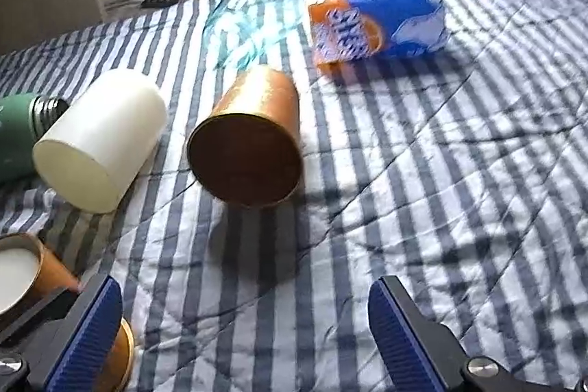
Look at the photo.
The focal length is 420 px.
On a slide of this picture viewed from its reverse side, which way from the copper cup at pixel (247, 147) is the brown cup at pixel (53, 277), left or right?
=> right
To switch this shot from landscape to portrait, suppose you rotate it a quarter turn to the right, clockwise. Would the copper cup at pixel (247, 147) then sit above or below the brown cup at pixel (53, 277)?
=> below
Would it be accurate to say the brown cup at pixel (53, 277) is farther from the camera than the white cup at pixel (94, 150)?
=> no
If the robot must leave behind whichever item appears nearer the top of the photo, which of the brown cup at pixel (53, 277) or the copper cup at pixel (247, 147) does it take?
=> the brown cup
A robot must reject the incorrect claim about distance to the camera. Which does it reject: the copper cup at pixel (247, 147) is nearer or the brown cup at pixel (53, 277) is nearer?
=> the copper cup is nearer
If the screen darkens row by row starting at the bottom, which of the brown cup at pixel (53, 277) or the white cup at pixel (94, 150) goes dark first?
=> the brown cup
